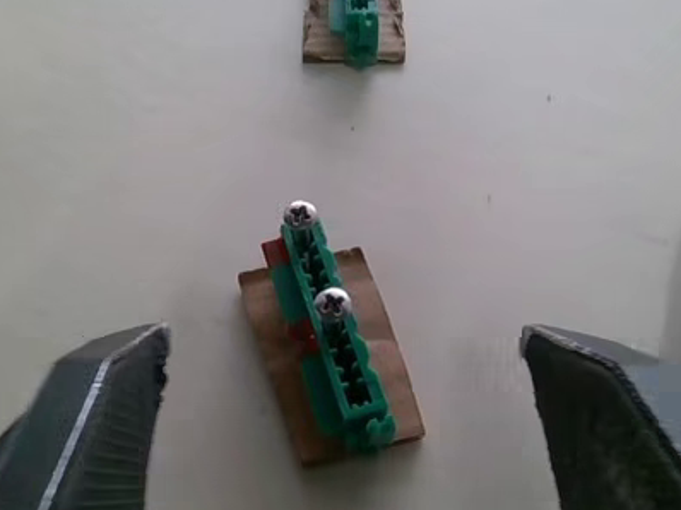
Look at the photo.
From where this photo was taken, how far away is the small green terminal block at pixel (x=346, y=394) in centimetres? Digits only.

11.4

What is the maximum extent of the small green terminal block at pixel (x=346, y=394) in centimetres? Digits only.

4.7

